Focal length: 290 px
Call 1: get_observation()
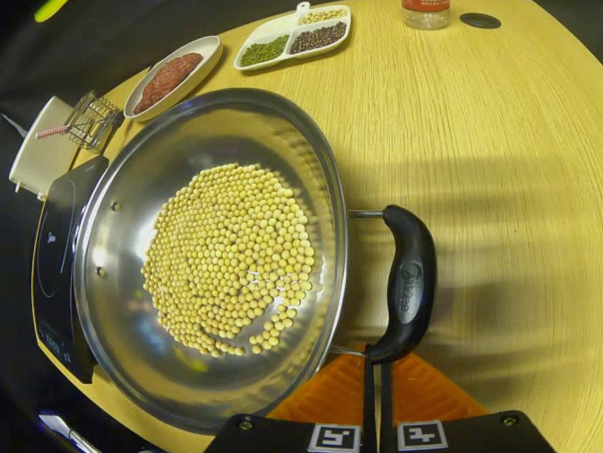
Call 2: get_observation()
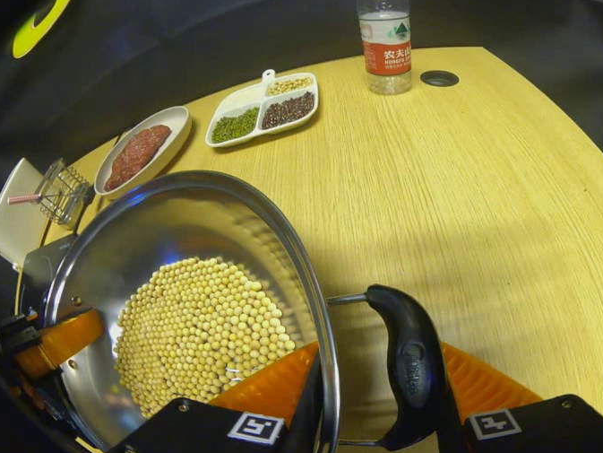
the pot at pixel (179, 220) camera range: 21.3 centimetres.
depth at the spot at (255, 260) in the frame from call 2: 20.0 centimetres.
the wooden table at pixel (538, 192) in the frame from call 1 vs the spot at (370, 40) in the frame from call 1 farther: The spot at (370, 40) in the frame from call 1.
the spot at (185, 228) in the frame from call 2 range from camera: 21.7 centimetres.
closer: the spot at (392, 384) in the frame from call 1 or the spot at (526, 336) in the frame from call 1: The spot at (392, 384) in the frame from call 1.
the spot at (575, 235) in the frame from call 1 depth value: 13.4 centimetres.
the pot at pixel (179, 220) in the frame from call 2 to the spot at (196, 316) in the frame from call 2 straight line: 8.3 centimetres.
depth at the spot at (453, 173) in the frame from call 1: 18.9 centimetres.
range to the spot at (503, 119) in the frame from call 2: 24.7 centimetres.
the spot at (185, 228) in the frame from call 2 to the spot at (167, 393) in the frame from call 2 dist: 14.6 centimetres.
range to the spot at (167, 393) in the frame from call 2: 16.6 centimetres.
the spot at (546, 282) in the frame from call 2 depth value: 14.7 centimetres.
